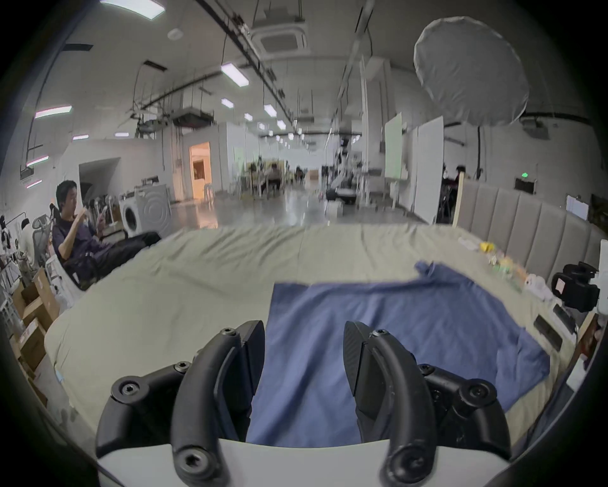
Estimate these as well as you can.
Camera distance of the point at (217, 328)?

about 37.9 centimeters

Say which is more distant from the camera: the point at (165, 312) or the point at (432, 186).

the point at (432, 186)

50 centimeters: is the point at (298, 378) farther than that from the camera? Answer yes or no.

no

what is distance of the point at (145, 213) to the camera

about 173.9 centimeters

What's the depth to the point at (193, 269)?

about 67.0 centimeters

